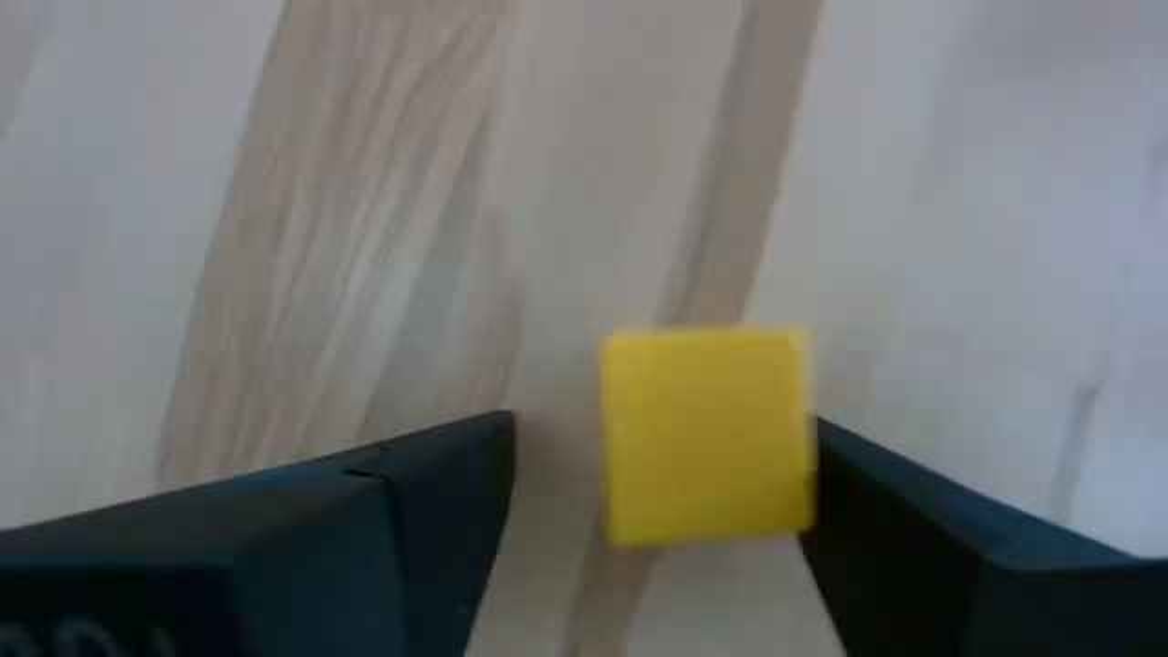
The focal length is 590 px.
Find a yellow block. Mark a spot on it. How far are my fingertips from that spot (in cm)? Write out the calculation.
Where the fingertips would meet: at (644, 438), depth: about 11.0 cm
Yellow block: at (703, 389), depth: about 8.9 cm
Forward = object depth - fingertip depth = 8.9 - 11.0 = -2.1 cm
Right of the fingertips: about 0.7 cm
Down from the fingertips: about -1.1 cm
Straight-line distance = sqrt(forward^2 + right^2 + down^2) = sqrt((-2.1)^2 + 0.7^2 + (-1.1)^2) = 2.5 cm
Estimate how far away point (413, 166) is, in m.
0.120
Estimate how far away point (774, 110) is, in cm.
12.2
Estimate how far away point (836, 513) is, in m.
0.084
